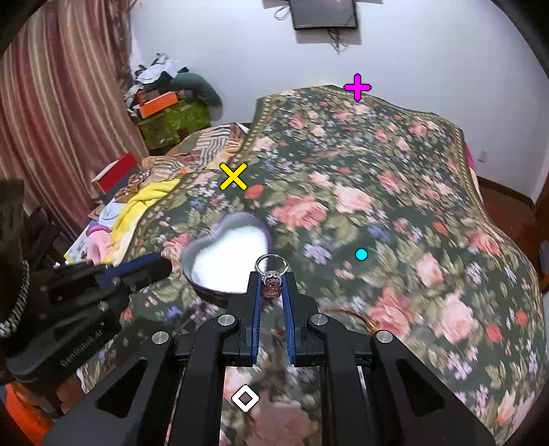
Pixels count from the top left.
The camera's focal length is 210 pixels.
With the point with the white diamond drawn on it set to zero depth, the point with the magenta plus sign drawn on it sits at 94 cm.
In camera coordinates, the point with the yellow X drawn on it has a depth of 34 cm.
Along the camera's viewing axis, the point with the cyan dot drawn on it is 20 cm out.
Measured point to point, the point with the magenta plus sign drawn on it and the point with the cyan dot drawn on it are 137 cm apart.
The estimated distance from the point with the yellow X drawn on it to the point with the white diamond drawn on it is 31 cm.
